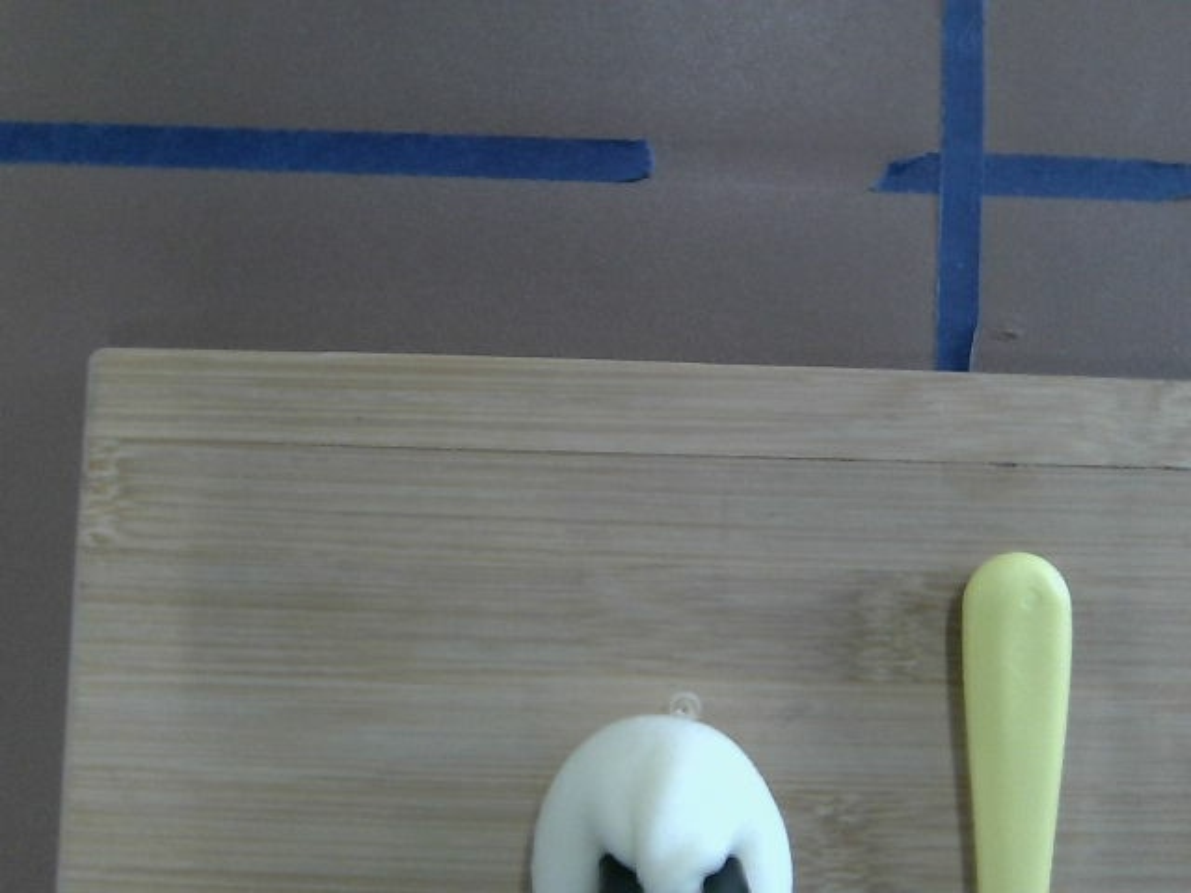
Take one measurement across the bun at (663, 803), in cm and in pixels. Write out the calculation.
True size ~ 4.6 cm
Opposite edges: (542, 803), (776, 803)
Size in pixels = 776 - 542 = 234 px
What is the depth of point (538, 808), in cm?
17.5
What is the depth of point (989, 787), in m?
0.17
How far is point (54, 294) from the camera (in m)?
0.20
